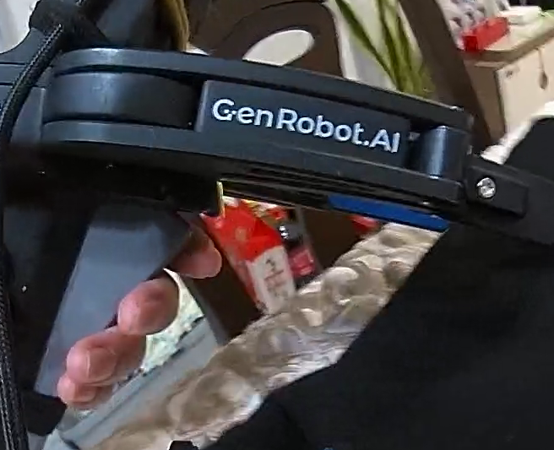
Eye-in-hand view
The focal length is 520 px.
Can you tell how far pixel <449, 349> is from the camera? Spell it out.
sixteen centimetres
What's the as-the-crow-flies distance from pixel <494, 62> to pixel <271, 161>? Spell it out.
one hundred sixty-one centimetres
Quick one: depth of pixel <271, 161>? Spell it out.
ten centimetres
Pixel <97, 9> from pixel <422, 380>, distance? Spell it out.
fifteen centimetres
